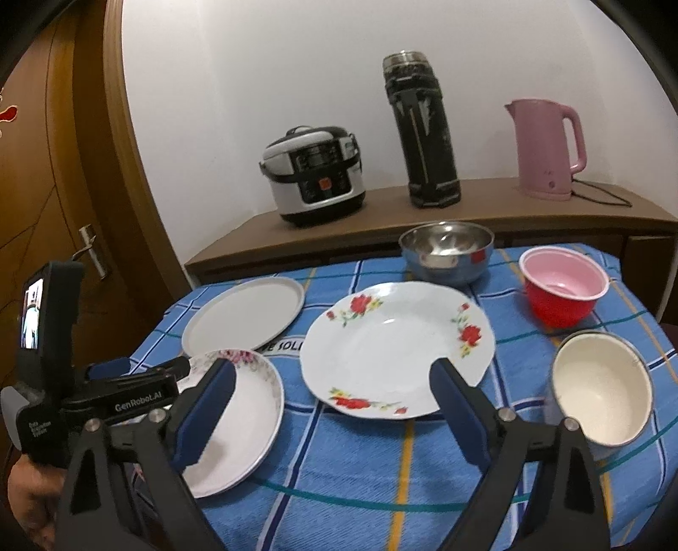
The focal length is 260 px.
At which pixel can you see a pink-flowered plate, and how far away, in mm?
[242, 420], 207 mm

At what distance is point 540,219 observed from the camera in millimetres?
331

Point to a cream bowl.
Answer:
(602, 401)

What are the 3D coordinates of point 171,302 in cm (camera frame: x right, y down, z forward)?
(-39.2, 3.2, 55.3)

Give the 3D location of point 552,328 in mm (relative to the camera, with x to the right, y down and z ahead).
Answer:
(233, 41, 196)

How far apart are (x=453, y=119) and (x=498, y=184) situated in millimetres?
242

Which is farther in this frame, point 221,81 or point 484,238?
point 221,81

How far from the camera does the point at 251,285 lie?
0.455 meters

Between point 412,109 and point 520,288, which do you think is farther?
point 412,109

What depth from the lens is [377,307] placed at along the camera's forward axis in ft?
0.949

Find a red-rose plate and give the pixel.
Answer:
[396,348]

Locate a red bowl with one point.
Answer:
(564, 286)

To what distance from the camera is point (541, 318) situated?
0.686 ft

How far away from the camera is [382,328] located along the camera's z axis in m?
0.274

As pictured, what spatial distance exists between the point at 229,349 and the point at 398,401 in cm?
18.2

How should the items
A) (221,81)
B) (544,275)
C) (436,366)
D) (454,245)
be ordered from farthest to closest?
(221,81), (454,245), (544,275), (436,366)

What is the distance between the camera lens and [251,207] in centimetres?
88.7

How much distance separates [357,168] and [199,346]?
0.464m

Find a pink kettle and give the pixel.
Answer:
(549, 148)

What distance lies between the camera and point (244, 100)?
68.2cm

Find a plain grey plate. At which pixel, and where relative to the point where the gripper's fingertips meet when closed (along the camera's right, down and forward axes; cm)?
[244,314], offset (-13.3, 0.1, 24.9)

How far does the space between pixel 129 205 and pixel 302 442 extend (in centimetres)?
58.7

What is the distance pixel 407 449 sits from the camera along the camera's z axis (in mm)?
155
